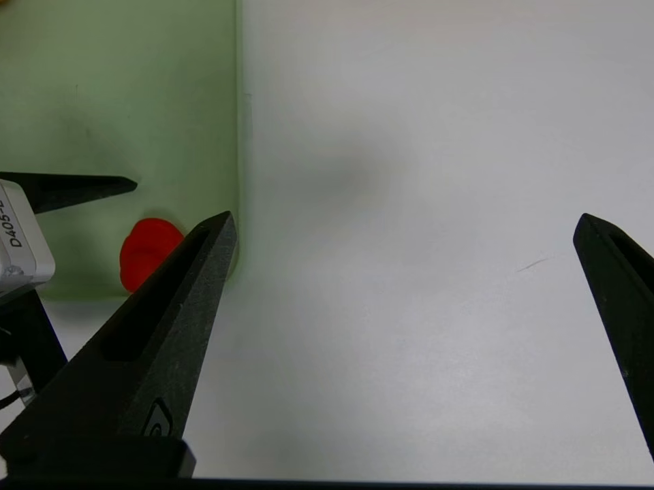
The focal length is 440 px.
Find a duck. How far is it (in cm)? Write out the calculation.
Position in the image: (144, 250)
Edge pixels: (119, 275), (168, 222)
Size in the image = √((168 - 119)² + (275 - 222)²) = 72 px
Actual size ≈ 4.4 cm
Depth = focal length × actual size / size in the image = 440 × 4.4 / 72 = 26.9 cm
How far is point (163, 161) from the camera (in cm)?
30.3
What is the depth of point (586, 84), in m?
0.308
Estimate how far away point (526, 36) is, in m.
0.308
